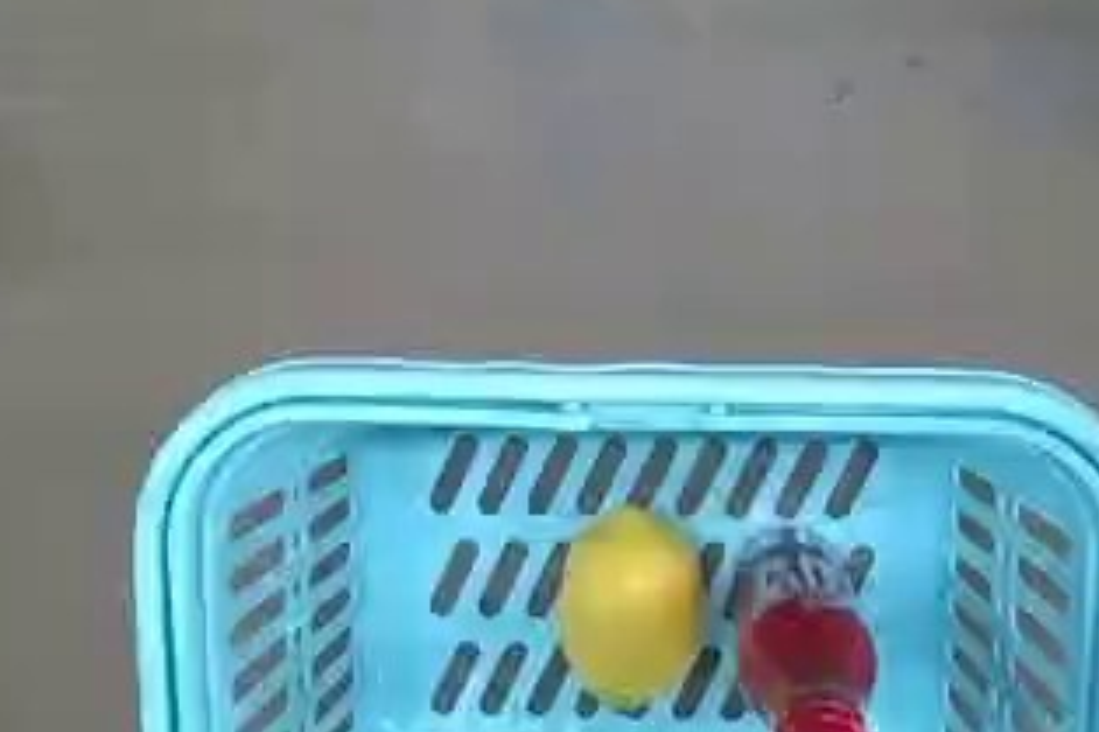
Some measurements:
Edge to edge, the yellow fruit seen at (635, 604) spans 2.3 in.
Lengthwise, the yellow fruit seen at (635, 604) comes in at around 3.2 in.
